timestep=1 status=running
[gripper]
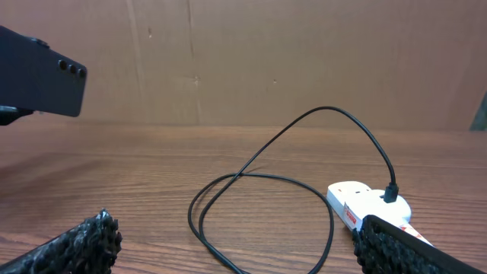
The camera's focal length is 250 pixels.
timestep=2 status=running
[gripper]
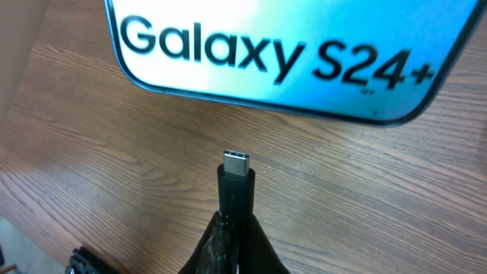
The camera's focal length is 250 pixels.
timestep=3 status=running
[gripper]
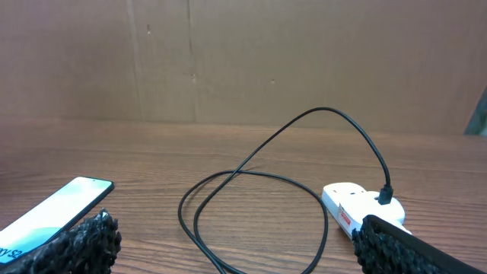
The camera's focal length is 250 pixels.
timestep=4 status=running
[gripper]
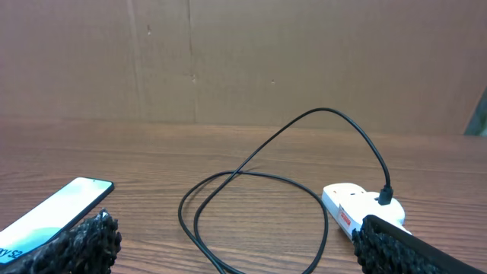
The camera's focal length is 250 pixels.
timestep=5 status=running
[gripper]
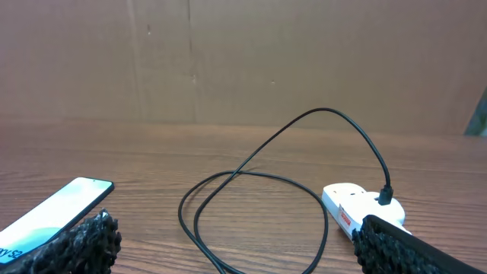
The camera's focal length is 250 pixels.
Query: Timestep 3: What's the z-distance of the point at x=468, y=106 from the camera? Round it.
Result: 22 inches, roughly.
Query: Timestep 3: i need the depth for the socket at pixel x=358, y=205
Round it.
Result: About 12 inches from the camera.
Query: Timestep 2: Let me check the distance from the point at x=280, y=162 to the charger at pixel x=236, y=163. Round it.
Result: ~12 inches
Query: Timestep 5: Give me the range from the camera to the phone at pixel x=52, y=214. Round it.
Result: It's 13 inches away.
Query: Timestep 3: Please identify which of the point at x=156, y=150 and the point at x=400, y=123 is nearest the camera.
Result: The point at x=156, y=150 is nearer the lens.
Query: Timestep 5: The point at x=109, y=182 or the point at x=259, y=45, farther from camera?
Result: The point at x=259, y=45 sits farther back.
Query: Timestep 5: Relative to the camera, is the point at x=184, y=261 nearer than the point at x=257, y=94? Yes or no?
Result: Yes.
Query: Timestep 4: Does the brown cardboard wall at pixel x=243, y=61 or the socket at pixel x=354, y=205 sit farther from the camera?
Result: The brown cardboard wall, it's more distant.
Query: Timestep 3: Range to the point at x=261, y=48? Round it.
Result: 22 inches, roughly.
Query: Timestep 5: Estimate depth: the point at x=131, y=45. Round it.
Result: 23 inches.
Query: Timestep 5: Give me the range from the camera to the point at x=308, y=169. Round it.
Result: Roughly 18 inches.
